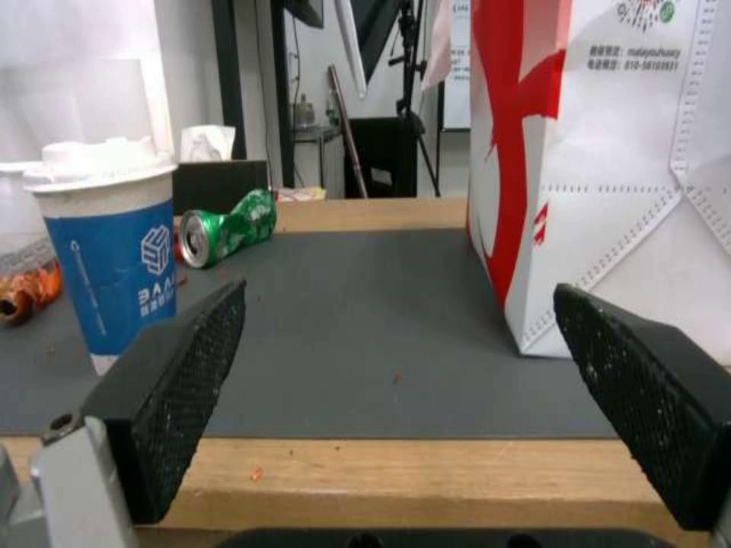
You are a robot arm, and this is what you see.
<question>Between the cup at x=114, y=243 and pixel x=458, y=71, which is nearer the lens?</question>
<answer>cup at x=114, y=243</answer>
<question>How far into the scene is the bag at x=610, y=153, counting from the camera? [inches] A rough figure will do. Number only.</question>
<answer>9</answer>
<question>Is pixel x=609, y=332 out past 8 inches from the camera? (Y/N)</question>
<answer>N</answer>
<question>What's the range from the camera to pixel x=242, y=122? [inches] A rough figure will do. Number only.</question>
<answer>38</answer>
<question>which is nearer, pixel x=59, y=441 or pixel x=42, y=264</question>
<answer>pixel x=59, y=441</answer>
